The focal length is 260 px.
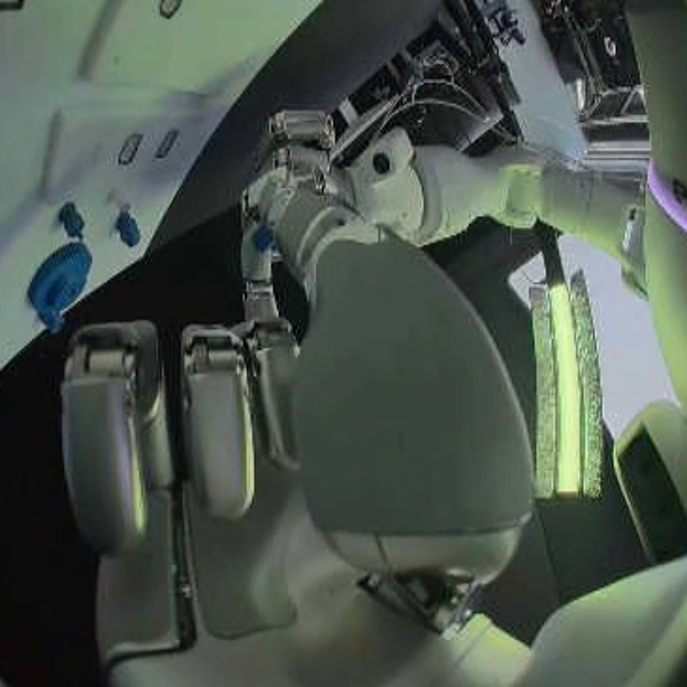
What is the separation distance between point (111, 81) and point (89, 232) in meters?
0.124

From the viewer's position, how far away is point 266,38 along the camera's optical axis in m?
0.123

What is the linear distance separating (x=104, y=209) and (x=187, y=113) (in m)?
0.090

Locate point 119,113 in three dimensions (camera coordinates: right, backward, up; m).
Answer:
(-0.115, -0.074, 0.093)

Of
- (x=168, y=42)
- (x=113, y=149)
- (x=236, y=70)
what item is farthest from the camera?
(x=236, y=70)

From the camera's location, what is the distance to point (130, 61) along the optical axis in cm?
5.5

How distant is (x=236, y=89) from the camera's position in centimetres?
15.5

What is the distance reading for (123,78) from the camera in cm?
5.9

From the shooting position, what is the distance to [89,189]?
9.4cm

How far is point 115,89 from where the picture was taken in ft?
0.197

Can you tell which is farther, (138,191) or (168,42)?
(138,191)

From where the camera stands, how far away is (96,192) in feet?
0.340

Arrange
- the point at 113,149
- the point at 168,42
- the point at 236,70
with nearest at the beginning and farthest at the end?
the point at 168,42 → the point at 113,149 → the point at 236,70

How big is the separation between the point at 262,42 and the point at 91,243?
197mm

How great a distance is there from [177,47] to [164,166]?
114 millimetres

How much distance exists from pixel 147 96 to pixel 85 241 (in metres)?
0.123

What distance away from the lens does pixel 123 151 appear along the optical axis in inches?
3.89

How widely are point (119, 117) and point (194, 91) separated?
59mm

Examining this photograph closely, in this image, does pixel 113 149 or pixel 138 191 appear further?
pixel 138 191

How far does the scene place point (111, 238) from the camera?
16.6cm

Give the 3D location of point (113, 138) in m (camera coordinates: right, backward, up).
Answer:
(-0.128, -0.083, 0.090)

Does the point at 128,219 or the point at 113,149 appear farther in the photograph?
the point at 128,219

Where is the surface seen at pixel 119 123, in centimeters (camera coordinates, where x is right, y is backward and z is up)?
(-12.0, -7.9, 9.3)
